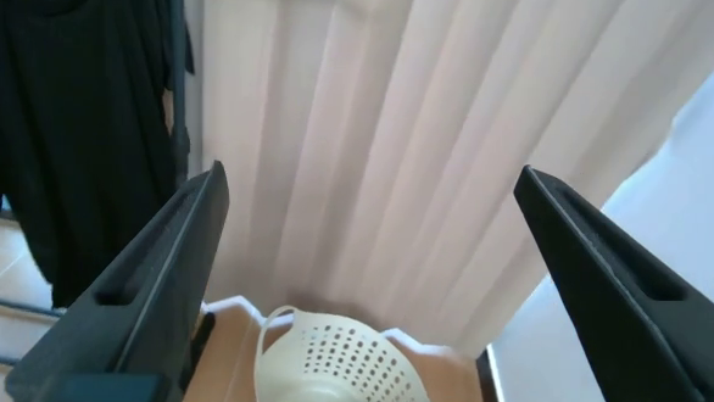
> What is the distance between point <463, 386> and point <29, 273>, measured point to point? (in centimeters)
~141.7 centimeters
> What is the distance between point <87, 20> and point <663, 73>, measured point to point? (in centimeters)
~105.3 centimeters
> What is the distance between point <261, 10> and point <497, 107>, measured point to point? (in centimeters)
~50.9 centimeters
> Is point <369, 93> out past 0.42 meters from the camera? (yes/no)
Yes
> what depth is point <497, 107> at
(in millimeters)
~807 millimeters
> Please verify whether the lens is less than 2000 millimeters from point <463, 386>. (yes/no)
Yes
